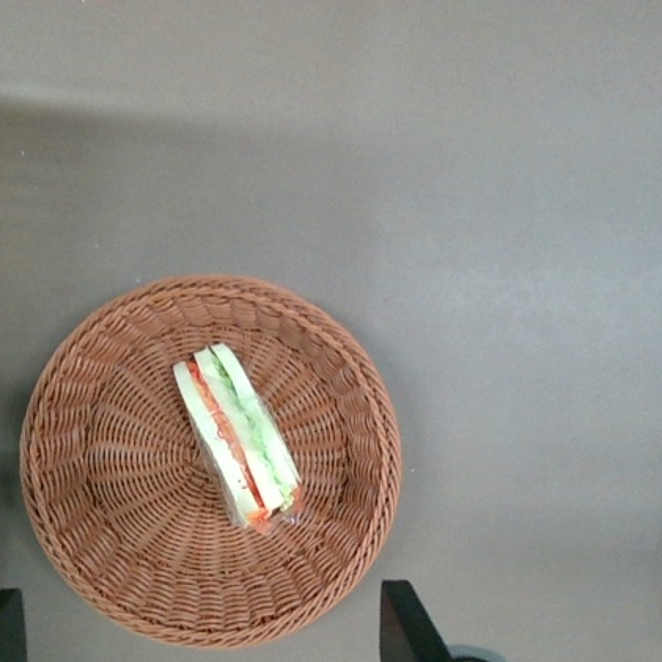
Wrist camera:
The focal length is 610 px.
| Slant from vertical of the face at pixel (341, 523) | 33° |
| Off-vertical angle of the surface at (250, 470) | 50° |
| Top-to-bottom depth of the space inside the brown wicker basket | 45 mm |
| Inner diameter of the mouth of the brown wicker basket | 272 mm |
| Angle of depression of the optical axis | 85° |
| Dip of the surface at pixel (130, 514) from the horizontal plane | 4° |
